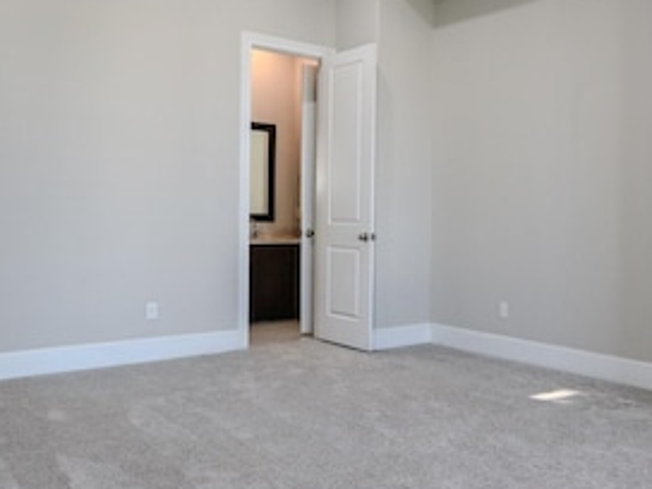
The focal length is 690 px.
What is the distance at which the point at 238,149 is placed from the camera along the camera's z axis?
18.0 ft

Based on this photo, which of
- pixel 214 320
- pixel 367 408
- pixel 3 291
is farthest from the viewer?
pixel 214 320

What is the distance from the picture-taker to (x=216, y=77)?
535 centimetres

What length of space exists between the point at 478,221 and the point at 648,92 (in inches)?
65.0

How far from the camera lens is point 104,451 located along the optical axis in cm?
319

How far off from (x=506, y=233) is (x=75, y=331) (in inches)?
123

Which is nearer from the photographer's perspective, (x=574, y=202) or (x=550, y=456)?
(x=550, y=456)

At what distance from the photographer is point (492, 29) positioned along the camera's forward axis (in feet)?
17.1

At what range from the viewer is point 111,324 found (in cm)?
500

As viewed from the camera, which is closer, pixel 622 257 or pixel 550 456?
pixel 550 456

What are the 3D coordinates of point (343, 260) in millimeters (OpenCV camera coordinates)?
(165, 121, 5687)

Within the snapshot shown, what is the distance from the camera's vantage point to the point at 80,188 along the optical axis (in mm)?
4830

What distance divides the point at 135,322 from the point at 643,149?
3647mm

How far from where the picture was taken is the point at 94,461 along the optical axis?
10.1ft

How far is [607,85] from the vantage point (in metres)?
4.39

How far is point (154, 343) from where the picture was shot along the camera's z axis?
16.9 feet

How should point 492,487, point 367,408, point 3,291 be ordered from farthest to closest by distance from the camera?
point 3,291, point 367,408, point 492,487

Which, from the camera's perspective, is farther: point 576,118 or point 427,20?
point 427,20

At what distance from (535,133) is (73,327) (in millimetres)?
3488

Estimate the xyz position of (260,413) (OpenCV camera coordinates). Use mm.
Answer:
(-340, 902, 3779)

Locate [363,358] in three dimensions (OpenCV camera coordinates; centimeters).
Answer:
(29, 84, 518)

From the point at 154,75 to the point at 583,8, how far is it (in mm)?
3037

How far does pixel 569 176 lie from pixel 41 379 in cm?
371
